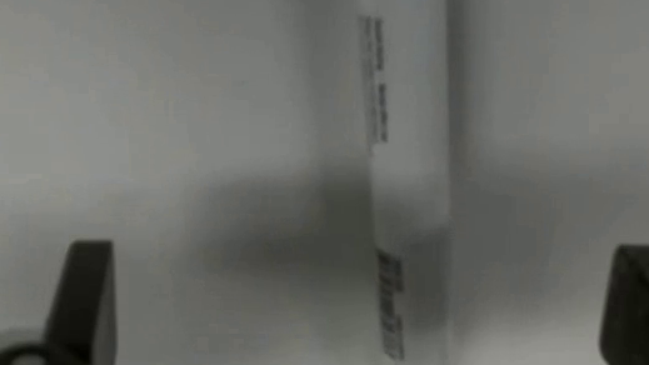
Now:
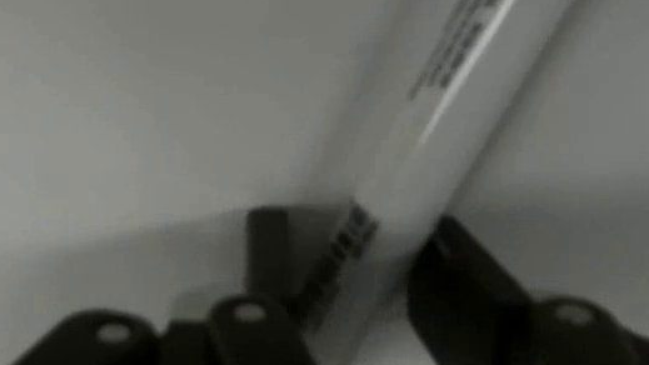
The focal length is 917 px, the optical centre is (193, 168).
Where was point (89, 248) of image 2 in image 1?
[1, 252]
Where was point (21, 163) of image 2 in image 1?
out of view
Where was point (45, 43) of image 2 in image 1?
out of view
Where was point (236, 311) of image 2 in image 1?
on the gripper
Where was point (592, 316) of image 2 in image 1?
on the gripper
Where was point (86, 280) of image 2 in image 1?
out of view
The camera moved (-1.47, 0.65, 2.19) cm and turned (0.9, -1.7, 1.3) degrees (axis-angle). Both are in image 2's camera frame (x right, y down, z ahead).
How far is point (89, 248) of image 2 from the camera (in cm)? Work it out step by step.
In image 1: (1, 252)
Lens distortion: small
With the camera's turn undone = (1, 252) rotated by (-0.9, 1.7, -1.3) degrees = (31, 270)
Shift in x = 31 − 89 = -58 px
Pixels from centre = 31 − 193 = -162 px
Depth = (focal length × move right − pixels from centre × move ahead) ÷ shift = (917 × (-1.47) − (-162) × 2.19) ÷ (-58) = (-1347.99 − (-354.78)) ÷ (-58) = -993.21 ÷ (-58) = 17.1 cm
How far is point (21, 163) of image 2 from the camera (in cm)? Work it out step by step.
In image 1: out of view, so can't triangulate
Depth by eye ≈ 16.4 cm
